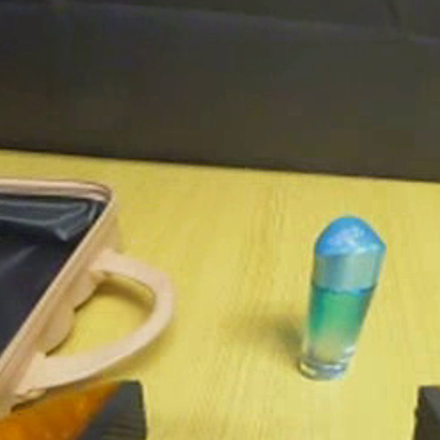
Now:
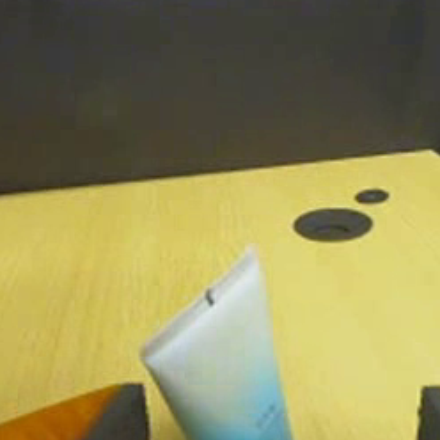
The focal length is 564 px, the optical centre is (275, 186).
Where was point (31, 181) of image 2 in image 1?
[341, 164]
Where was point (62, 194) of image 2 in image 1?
[363, 178]
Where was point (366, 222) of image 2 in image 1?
out of view
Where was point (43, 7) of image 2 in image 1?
[405, 43]
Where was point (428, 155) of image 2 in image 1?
out of view
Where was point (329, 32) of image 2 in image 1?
out of view
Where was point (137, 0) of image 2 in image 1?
out of view
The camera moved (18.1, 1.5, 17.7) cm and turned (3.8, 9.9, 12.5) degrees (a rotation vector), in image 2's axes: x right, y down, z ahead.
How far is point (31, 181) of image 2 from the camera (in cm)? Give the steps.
In image 1: (341, 164)
Lens distortion: too large to triangulate
Depth ≈ 47.4 cm
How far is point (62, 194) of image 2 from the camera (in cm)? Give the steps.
In image 1: (363, 178)
Lens distortion: too large to triangulate
Depth ≈ 48.3 cm
